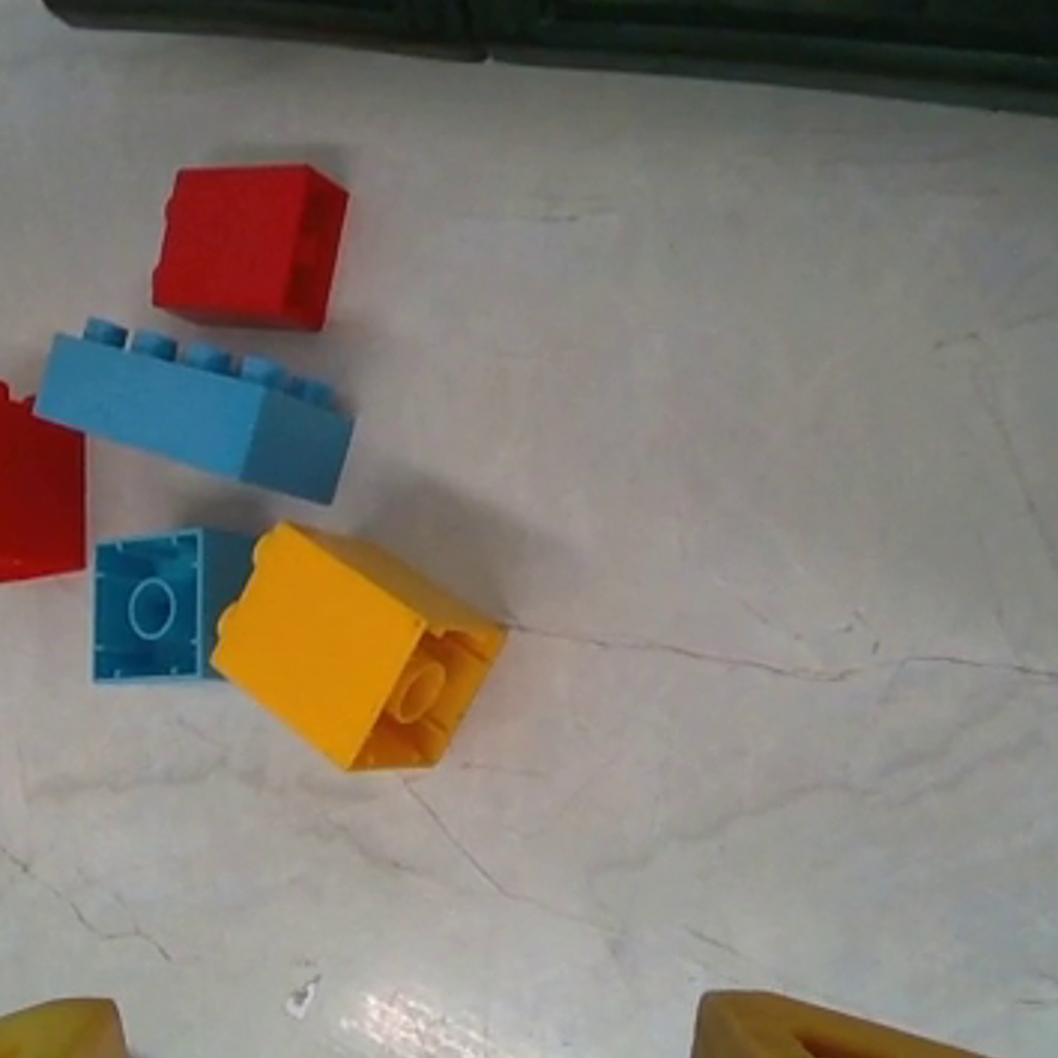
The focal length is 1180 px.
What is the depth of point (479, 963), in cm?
22.7
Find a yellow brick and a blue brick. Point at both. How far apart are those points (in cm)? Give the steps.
Yellow brick: pixel (345, 638), depth ≈ 21.1 cm
Blue brick: pixel (258, 422), depth ≈ 22.7 cm
Difference across the image ≈ 4.5 cm
Depth difference = 22.7 − 21.1 = 1.6 cm
Straight-line distance = √(difference across the image² + depth difference²) = √(4.5² + 1.6²) = 4.8 cm
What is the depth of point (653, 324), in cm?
21.8
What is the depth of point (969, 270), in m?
0.189
